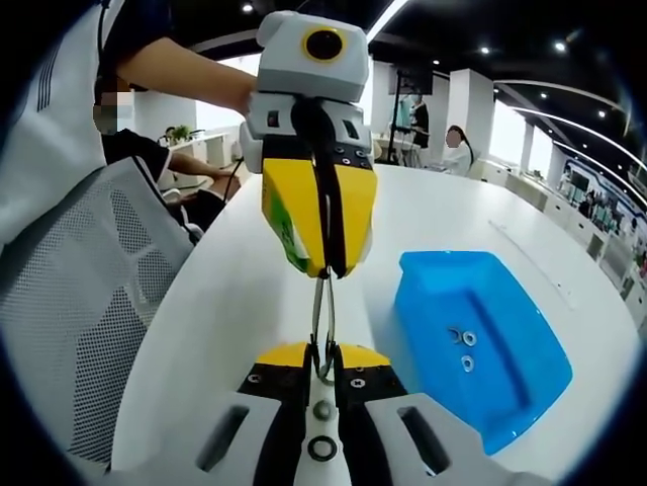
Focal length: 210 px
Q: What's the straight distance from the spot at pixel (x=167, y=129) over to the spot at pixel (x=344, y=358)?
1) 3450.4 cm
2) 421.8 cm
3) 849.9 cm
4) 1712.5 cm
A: 2
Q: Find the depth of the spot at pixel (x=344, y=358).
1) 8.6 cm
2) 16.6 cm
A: 1
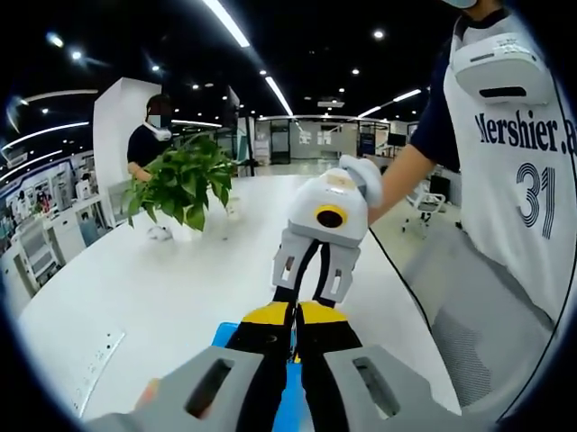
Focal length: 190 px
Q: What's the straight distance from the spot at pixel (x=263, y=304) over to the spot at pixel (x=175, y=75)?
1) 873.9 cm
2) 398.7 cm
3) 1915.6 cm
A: 2
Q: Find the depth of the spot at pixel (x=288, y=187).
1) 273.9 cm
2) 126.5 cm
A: 2
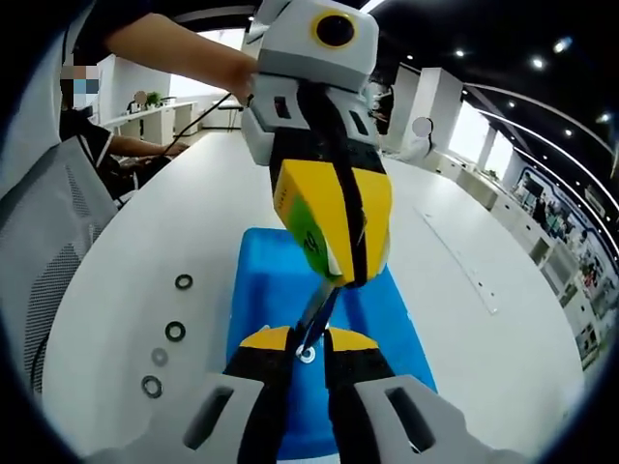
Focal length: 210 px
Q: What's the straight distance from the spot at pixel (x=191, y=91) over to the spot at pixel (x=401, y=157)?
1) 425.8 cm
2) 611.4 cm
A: 1
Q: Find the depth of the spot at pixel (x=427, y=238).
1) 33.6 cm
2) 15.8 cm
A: 1
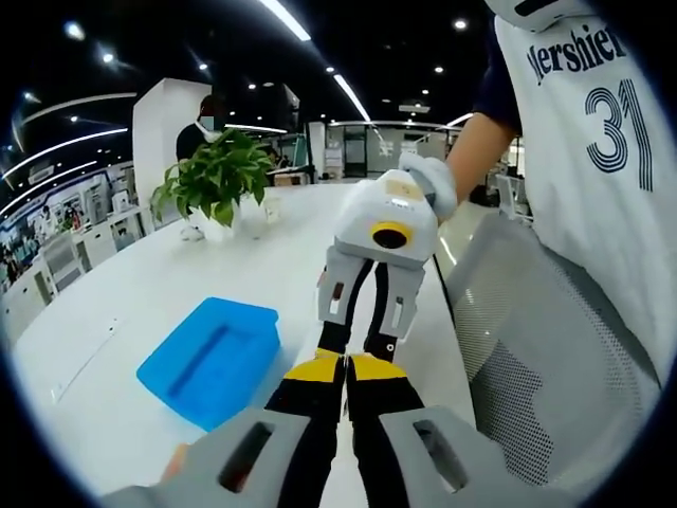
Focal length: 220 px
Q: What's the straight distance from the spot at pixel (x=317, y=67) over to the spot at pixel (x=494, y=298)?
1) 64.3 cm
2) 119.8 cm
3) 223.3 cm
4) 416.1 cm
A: 4
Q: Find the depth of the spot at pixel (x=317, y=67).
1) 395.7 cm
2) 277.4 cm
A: 2
